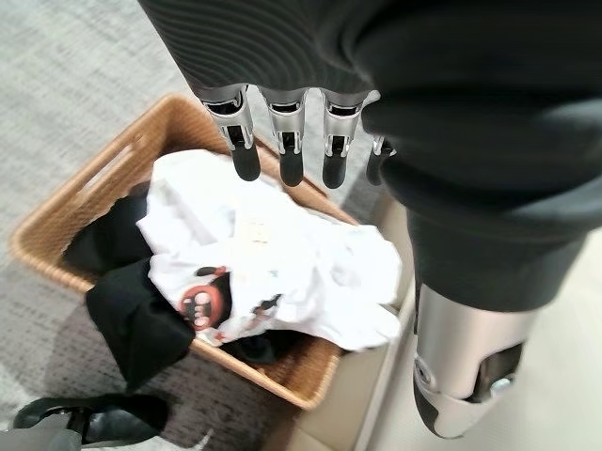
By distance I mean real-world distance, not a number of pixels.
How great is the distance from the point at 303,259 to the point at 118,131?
19.09 inches

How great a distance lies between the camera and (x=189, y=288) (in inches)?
12.68

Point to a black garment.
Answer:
(131, 319)

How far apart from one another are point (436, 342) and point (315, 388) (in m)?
0.348

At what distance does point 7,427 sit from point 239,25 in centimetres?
62.1

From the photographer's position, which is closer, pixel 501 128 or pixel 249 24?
pixel 501 128

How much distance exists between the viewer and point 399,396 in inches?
14.89

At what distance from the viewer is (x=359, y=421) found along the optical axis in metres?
0.377

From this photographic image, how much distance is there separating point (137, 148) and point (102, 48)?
430mm

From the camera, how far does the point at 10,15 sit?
1.875 feet

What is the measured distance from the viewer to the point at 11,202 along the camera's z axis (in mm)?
488

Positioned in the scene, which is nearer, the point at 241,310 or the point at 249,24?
the point at 249,24

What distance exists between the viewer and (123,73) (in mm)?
638

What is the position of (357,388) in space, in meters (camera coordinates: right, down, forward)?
(0.069, 0.200, 0.396)

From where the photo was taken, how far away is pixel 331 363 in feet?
1.286

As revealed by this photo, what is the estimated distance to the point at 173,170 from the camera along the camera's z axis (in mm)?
398

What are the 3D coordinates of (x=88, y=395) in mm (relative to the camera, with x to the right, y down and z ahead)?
(-341, 243, 458)

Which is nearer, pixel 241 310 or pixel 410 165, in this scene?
pixel 410 165

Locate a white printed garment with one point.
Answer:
(281,263)
